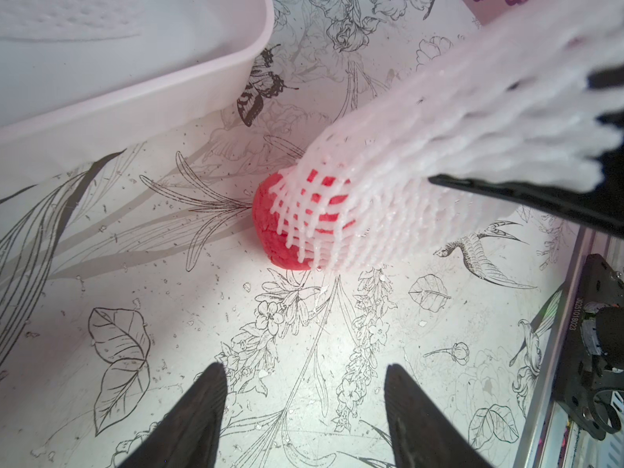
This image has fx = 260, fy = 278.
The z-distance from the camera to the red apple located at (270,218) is 15 cm.
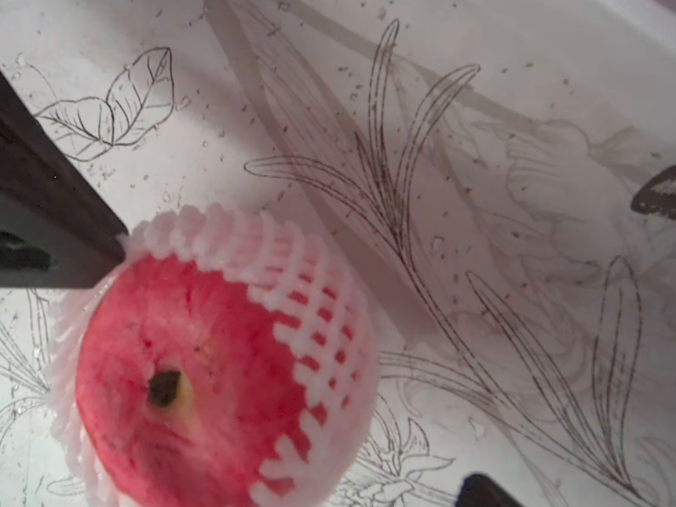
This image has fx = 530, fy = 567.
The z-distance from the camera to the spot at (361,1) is 20 cm.
